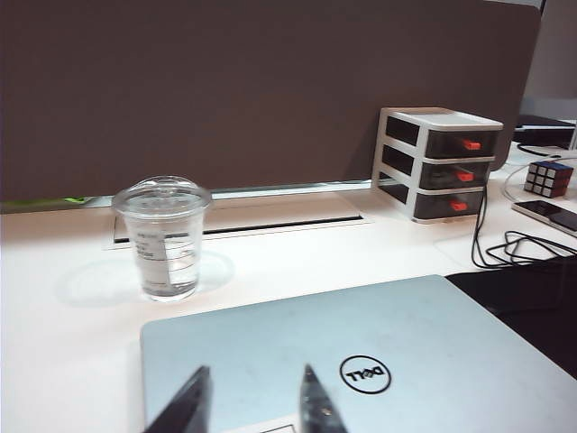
the closed silver-grey Dell laptop sideways distance from gripper (centimetres; count right as positive): 7.6
the closed silver-grey Dell laptop forward offset from the jaw tips along the gripper's axis (centimetres): 17.9
